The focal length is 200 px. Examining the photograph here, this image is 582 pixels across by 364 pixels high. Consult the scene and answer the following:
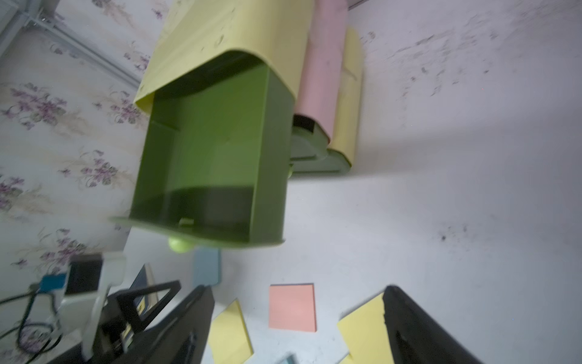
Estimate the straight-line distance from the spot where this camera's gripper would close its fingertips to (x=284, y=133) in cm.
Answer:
9.6

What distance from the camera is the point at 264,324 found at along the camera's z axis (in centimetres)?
30.5

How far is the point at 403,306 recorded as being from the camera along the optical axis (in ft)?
0.249

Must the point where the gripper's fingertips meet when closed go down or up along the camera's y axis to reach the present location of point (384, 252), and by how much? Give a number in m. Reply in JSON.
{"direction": "down", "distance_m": 0.031}

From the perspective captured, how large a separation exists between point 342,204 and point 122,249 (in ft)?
2.521

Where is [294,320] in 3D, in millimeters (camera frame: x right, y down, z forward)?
(2, 180, 282)

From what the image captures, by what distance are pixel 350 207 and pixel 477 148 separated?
158 millimetres

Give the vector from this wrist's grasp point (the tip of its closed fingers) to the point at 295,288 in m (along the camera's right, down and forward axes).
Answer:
(0.003, 0.094, 0.201)

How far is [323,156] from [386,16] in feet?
1.025

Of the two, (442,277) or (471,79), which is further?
(471,79)

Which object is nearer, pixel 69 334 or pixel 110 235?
pixel 69 334

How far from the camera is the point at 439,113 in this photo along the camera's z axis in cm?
26.7

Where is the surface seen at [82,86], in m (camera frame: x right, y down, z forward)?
(-0.648, -0.271, 0.628)

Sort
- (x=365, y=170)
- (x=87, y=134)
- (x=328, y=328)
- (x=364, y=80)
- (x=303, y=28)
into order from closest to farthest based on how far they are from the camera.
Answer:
1. (x=303, y=28)
2. (x=328, y=328)
3. (x=365, y=170)
4. (x=364, y=80)
5. (x=87, y=134)

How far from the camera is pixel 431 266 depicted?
22.2cm

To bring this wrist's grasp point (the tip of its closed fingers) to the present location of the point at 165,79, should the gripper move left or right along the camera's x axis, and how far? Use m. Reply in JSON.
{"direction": "left", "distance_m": 0.120}

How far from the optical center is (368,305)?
0.777 ft

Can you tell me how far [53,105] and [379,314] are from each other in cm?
91.3

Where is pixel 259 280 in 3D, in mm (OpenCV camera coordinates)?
(-55, 152, 334)

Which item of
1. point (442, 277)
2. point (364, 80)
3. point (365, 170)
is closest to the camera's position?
point (442, 277)

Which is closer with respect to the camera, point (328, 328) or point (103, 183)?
point (328, 328)

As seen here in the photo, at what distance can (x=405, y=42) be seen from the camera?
12.98 inches

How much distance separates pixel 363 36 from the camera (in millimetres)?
381

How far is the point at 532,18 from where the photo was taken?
24.6cm

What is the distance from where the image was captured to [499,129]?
0.749ft

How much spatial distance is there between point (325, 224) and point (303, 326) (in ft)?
0.424

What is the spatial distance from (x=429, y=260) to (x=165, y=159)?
0.329 metres
